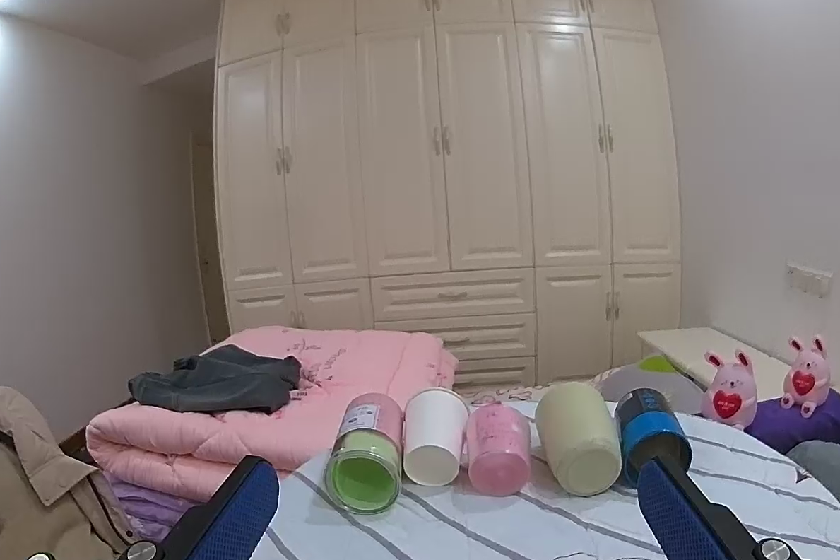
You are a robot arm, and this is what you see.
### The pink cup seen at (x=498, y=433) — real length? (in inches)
Roughly 3.4 inches

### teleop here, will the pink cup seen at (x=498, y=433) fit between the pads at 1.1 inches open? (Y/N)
N

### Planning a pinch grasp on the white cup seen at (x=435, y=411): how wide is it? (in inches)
Roughly 2.2 inches

